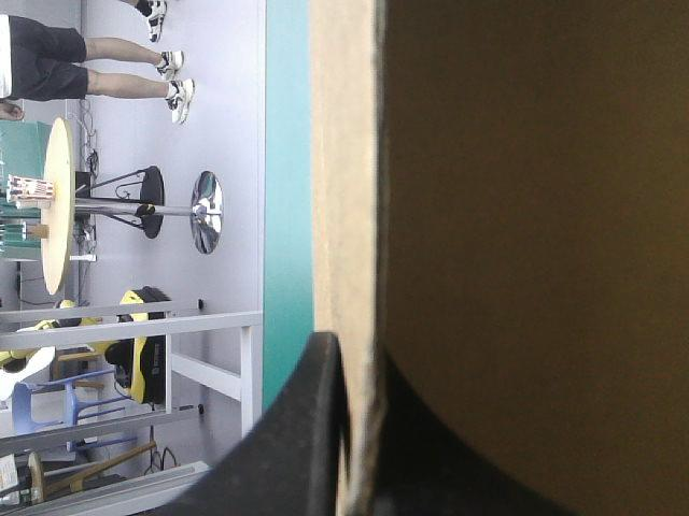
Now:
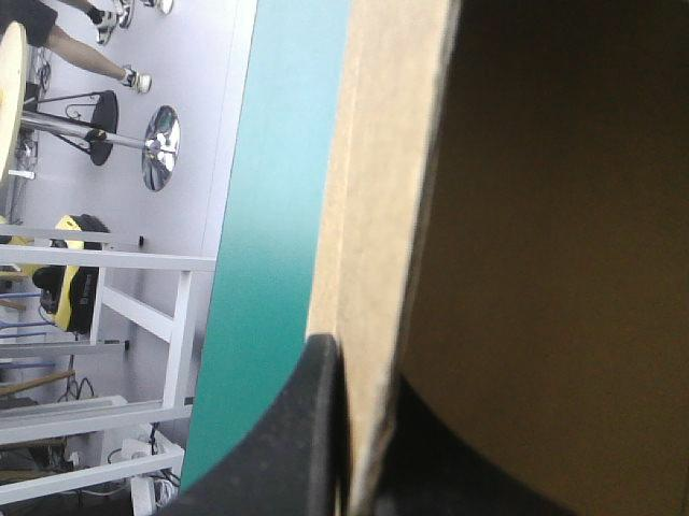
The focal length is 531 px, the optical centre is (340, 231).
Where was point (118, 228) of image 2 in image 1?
[178, 295]
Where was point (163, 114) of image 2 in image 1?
[204, 179]
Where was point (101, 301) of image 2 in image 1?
[171, 369]
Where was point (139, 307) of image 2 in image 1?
[207, 370]
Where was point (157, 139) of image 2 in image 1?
[202, 204]
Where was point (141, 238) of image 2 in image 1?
[200, 301]
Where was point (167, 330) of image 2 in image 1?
[236, 388]
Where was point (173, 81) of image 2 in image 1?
[209, 146]
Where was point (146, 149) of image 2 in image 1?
[194, 215]
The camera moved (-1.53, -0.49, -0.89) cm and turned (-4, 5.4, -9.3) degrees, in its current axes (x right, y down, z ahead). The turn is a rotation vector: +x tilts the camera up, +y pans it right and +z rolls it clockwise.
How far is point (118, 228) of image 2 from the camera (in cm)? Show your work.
Match in image 1: (178, 295)
Lens distortion: small
Without the rotation = (178, 295) rotated by (4, -5.4, 9.3) degrees = (117, 227)
Disparity in x = 117 - 118 = -1 px, too small to triangulate
Depth ≈ 359.2 cm
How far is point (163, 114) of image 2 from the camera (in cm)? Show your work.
Match in image 1: (204, 179)
Lens distortion: small
Without the rotation = (204, 179) rotated by (4, -5.4, 9.3) degrees = (161, 113)
Disparity in x = 161 - 163 = -2 px, too small to triangulate
Depth ≈ 322.2 cm
